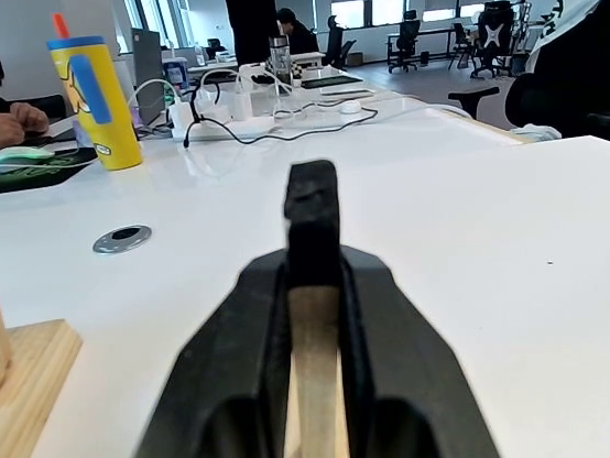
The spot at pixel (606, 389) sits 158 millimeters from the camera.
The depth of the spot at pixel (533, 156) is 416 millimeters.
The z-distance from the camera to the spot at pixel (281, 425) is 70 millimeters.
In this photo, of the spot at pixel (503, 436) and the short crossbar at (316, 345), the more distant one is the spot at pixel (503, 436).
The estimated depth of the spot at pixel (534, 226) from the camera is 285 millimeters.
As the crow flies, the spot at pixel (87, 66) to the short crossbar at (316, 345) is 631 millimeters.
A straight line from the spot at pixel (533, 156) to the spot at pixel (534, 226) would be 177 millimeters long.
